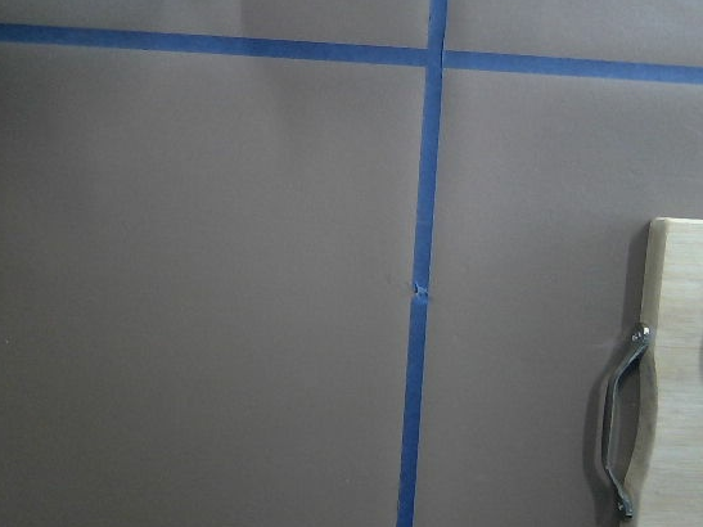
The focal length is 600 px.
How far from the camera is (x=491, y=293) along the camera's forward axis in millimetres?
357

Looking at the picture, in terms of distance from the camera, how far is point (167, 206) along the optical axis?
1.123ft

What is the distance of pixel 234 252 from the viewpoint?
1.137 feet

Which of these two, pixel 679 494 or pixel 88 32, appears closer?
pixel 88 32

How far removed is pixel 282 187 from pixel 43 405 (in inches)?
7.51

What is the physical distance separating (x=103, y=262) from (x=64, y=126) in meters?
0.080

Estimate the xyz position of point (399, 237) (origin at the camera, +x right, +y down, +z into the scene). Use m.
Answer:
(0.028, -0.015, 0.351)

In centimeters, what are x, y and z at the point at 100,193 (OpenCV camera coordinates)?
(-14.4, -4.0, 34.0)

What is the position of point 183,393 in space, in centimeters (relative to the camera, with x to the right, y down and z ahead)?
(-10.0, 7.7, 35.1)

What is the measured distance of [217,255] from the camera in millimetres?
346

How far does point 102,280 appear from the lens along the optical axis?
1.126 ft

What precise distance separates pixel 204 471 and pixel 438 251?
0.629ft

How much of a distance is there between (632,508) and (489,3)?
1.012 ft

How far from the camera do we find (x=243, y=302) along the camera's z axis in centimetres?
34.9

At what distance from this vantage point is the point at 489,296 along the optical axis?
0.357m

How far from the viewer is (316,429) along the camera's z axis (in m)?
0.357

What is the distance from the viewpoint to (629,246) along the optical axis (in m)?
0.359

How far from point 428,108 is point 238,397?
20.3 centimetres

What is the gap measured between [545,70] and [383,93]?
0.311 ft
